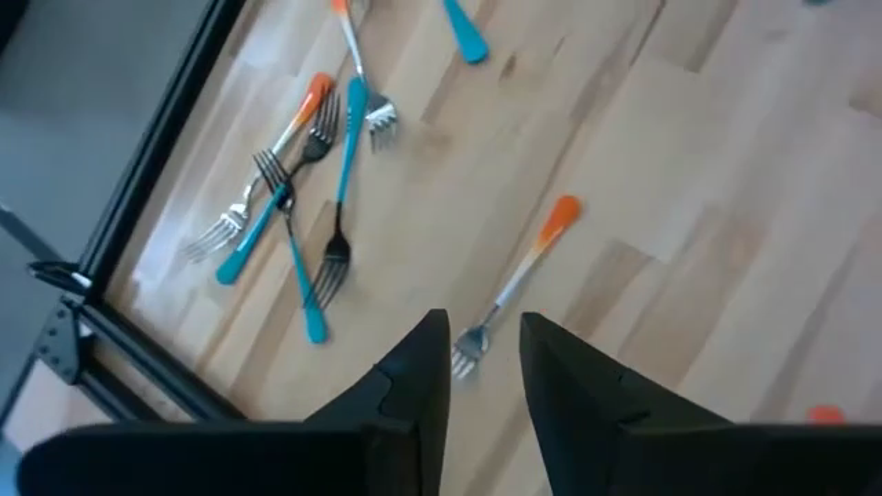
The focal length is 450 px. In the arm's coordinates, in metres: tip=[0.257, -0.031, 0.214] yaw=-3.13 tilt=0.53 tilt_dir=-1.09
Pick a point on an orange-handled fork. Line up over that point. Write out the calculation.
Orange-handled fork: pixel (473, 343)
Where the gripper would land: (540, 313)
Gap right in the picture: about -0.050 m
Gap up in the picture: about -0.022 m
Picture right, in the arm's axes = (cos(yaw), sin(yaw)) = (cos(-3.13), sin(-3.13)) = (-1.000, -0.012)
Picture up, in the arm's axes = (-sin(yaw), cos(yaw)) = (0.012, -1.000)
Move = gap right * picture right + gap up * picture up = -0.050 * (-1.000, -0.012) + (-0.022) * (0.012, -1.000) = (0.050, 0.023) m
Target = tip + move = (0.257, -0.031) + (0.050, 0.023) = (0.307, -0.008) m
Length of the move = sqrt(0.050^2 + 0.023^2) = 0.055 m
Lined up before moving (within 0.02 m)? 0.055 >= 0.02, so no
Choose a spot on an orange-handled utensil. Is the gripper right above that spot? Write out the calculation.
Orange-handled utensil: pixel (323, 81)
Where the gripper would land: (540, 313)
Gap right in the picture: about -0.183 m
Gap up in the picture: about 0.203 m
Picture right, in the arm's axes = (cos(yaw), sin(yaw)) = (cos(-3.13), sin(-3.13)) = (-1.000, -0.012)
Picture up, in the arm's axes = (-sin(yaw), cos(yaw)) = (0.012, -1.000)
Move = gap right * picture right + gap up * picture up = -0.183 * (-1.000, -0.012) + 0.203 * (0.012, -1.000) = (0.185, -0.201) m
Target = tip + move = (0.257, -0.031) + (0.185, -0.201) = (0.442, -0.232) m
Length of the move = sqrt(0.185^2 + (-0.201)^2) = 0.273 m
Lined up (within 0.02 m)? 0.273 >= 0.02, so no
